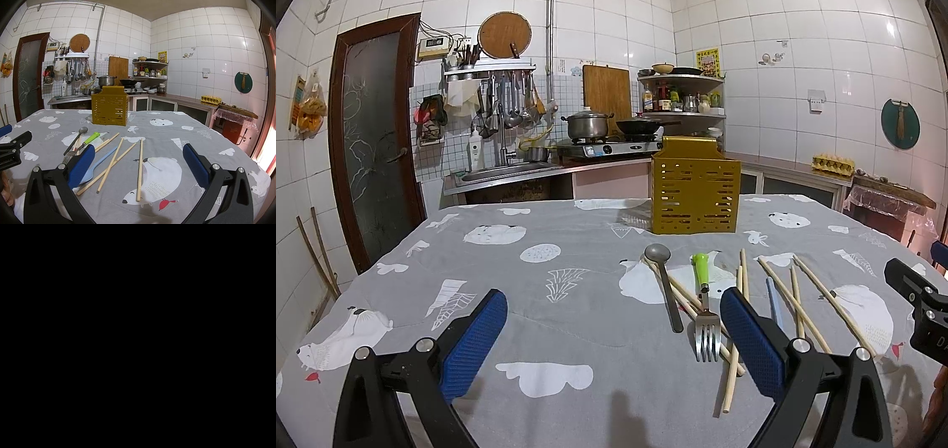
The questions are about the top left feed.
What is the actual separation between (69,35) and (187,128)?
2043 millimetres

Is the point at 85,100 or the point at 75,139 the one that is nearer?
the point at 75,139

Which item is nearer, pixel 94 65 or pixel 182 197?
pixel 182 197

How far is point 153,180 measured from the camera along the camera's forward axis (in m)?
0.180

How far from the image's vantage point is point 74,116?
49.9cm

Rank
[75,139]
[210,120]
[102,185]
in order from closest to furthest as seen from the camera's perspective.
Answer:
[102,185] → [75,139] → [210,120]

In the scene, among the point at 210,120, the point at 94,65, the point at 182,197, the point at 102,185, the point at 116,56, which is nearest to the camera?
the point at 182,197

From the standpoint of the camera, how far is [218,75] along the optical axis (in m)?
1.277

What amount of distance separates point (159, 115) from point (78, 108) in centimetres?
104.9

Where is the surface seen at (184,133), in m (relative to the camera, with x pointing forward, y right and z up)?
(0.384, 0.180, -0.080)

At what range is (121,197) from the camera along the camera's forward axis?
138mm

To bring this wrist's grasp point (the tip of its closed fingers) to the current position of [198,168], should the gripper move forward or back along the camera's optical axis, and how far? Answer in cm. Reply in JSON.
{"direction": "back", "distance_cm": 6.1}

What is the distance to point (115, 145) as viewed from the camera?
29.7 cm

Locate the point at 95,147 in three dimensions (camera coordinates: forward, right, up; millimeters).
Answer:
(276, -122, -97)

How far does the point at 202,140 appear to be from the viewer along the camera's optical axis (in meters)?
0.327

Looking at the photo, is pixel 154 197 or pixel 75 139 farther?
pixel 75 139

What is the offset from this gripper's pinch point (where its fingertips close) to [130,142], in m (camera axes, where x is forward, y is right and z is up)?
(0.192, -0.026, -0.054)

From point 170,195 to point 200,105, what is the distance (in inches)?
48.42

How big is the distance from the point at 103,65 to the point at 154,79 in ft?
3.521

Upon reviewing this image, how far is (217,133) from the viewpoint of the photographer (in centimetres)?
35.6

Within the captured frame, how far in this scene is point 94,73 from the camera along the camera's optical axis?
1578mm

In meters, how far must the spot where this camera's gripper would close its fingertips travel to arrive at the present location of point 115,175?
0.119

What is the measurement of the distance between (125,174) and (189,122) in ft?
1.465

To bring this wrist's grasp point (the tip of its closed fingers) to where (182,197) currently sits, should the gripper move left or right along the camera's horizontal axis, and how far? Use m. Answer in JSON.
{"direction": "right", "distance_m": 0.077}

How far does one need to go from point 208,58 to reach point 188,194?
1959mm

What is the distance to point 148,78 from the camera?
198.1cm

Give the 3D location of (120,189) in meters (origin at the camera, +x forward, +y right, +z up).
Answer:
(0.155, -0.032, -0.138)
